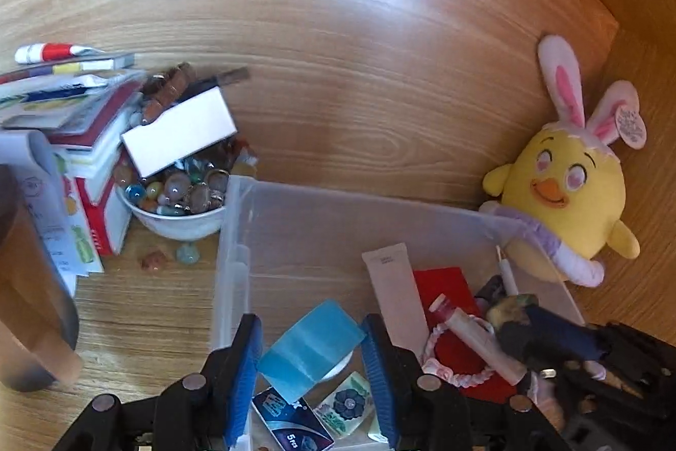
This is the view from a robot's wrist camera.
Input: Which sits in front relative to the camera, the yellow chick plush at (x=563, y=185) or the light blue tape roll at (x=308, y=351)?
Output: The light blue tape roll is in front.
Input: How broad is the light blue tape roll at (x=308, y=351)?
Output: Something like 19 millimetres.
Input: Can you tell how far the red packet at (x=453, y=353) is from the camera?
Output: Approximately 186 millimetres.
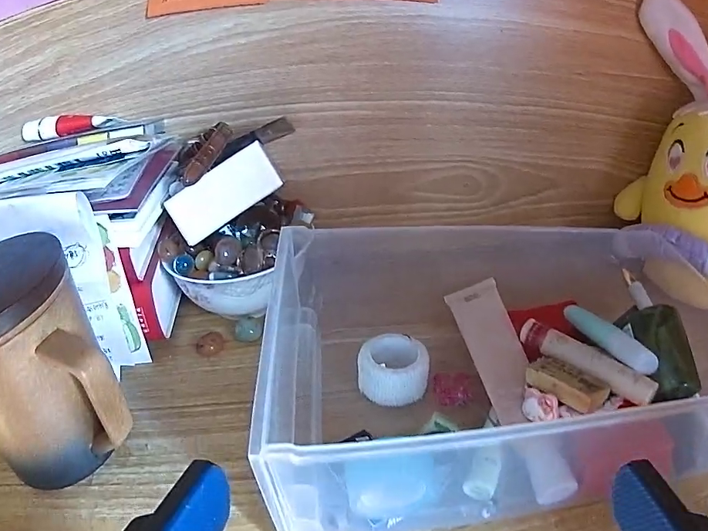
Input: Which sits in front relative to the camera, the white tape roll at (x=393, y=363) or the brown cup at (x=29, y=380)?
Output: The brown cup is in front.
Input: How broad is the white tape roll at (x=393, y=363)?
Output: Something like 38 millimetres.
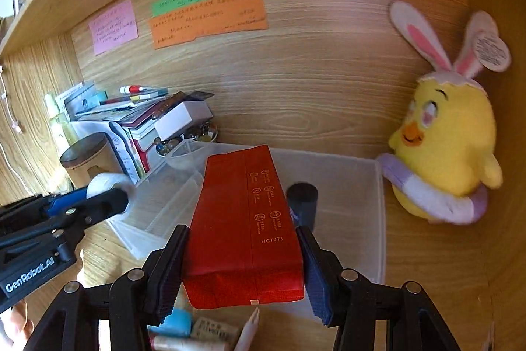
Input: How broad is the red envelope at (x=241, y=256)?
Output: Something like 51 millimetres.
